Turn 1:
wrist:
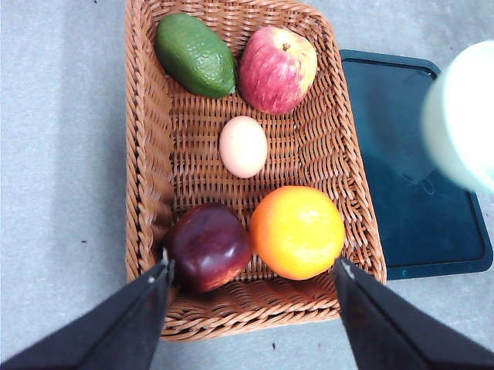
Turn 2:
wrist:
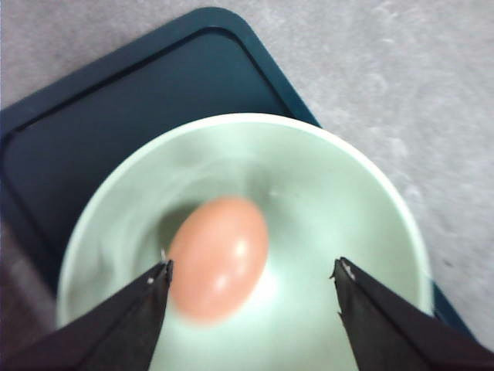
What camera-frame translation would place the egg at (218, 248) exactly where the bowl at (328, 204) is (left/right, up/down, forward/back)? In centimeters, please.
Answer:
right 5.2 / up 1.8 / forward 1.5
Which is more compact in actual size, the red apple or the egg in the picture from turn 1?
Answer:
egg
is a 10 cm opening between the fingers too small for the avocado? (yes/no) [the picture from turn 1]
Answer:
No.
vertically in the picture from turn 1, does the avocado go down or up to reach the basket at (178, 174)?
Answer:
down
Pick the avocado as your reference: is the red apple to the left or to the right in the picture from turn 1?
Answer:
right
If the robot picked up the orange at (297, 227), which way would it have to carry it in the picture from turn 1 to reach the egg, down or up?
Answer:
up
